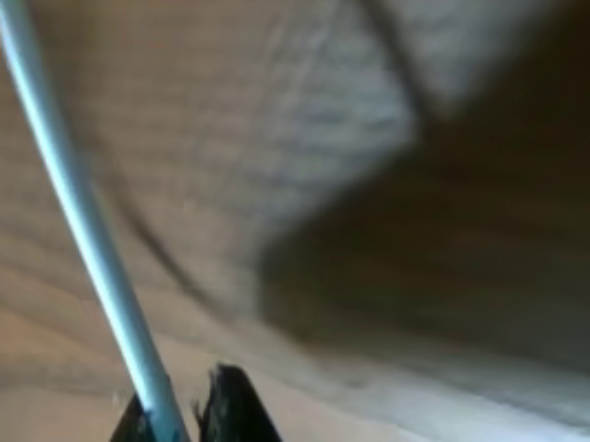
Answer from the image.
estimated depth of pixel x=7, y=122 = 115 mm
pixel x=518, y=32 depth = 70 mm
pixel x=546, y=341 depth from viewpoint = 85 mm
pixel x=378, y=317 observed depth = 95 mm
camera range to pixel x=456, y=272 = 86 mm
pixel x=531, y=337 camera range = 86 mm
